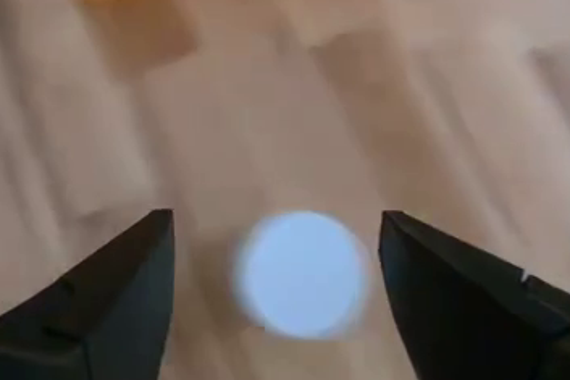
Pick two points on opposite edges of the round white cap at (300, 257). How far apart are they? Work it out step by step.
Real span ≈ 3.6 cm
Endpoints: (300, 211), (300, 338)
Span in pixels = 338 - 211 = 127 px
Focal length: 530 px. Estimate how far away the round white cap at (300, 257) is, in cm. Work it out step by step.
Depth = focal length · real span / span in pixels = 530 · 3.6 / 127 = 15.0 cm
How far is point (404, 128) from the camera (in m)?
0.233
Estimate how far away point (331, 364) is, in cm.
21.0
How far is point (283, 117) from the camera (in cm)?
23.4
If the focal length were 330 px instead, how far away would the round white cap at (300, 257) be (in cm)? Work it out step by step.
Depth = focal length · real span / span in pixels = 330 · 3.6 / 127 = 9.4 cm
